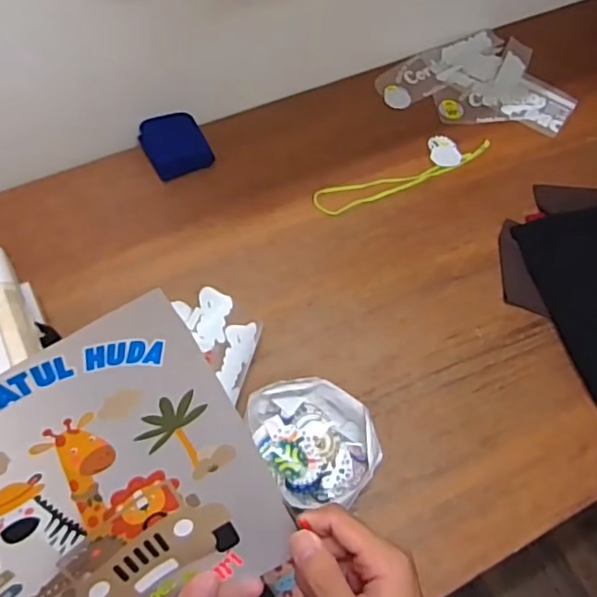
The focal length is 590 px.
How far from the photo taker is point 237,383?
34.77 inches

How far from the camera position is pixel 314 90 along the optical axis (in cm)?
122.7

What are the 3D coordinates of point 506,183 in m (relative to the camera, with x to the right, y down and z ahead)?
(0.399, -0.220, 1.123)

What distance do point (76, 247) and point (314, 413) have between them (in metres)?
0.500

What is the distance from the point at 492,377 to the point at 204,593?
2.281ft

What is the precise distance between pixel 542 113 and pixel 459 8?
0.296 meters

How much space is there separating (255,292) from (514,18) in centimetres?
92.3

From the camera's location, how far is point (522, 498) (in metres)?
0.840

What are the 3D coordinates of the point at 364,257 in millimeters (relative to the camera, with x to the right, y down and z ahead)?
(115, -72, 1024)

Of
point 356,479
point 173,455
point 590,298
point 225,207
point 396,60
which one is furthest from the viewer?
point 396,60

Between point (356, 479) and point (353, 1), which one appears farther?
point (353, 1)

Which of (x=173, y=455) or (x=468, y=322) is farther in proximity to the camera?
(x=468, y=322)

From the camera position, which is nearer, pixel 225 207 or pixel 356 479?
pixel 356 479

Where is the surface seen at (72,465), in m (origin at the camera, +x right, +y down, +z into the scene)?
(-0.106, 0.078, 0.275)

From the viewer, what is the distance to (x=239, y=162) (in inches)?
43.50

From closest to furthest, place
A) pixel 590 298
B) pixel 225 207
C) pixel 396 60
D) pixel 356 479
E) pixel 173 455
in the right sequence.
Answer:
pixel 173 455 → pixel 356 479 → pixel 590 298 → pixel 225 207 → pixel 396 60

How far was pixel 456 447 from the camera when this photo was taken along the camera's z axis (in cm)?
87.2

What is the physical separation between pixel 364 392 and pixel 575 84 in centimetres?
93.2

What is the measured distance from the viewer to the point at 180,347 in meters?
0.281

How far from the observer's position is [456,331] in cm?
97.2

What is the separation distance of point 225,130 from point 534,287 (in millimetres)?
642

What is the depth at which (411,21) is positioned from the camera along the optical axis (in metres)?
1.248

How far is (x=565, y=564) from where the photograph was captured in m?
1.546
